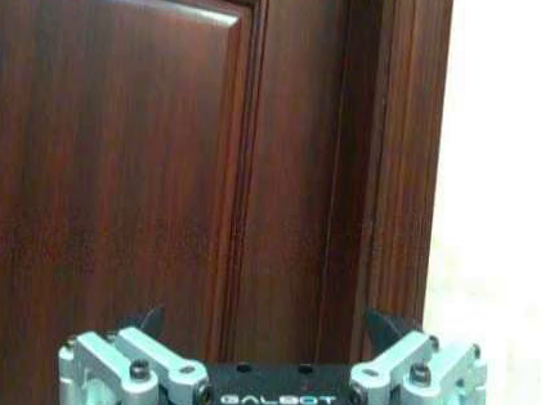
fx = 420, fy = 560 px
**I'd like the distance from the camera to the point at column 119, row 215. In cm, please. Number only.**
51.8

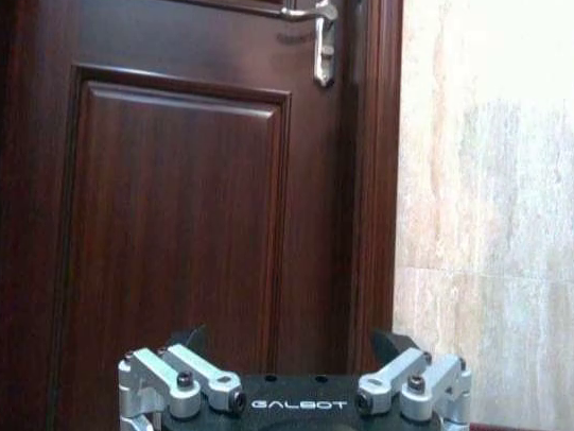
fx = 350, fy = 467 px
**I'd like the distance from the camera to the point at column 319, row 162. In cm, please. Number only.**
74.6

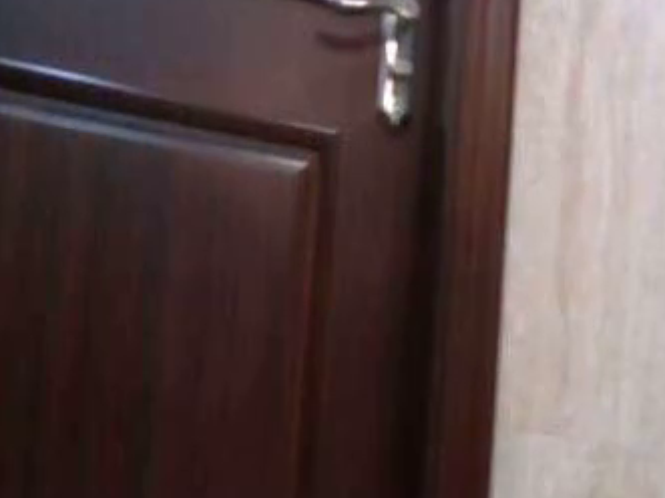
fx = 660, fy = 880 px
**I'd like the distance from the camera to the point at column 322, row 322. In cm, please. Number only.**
82.4

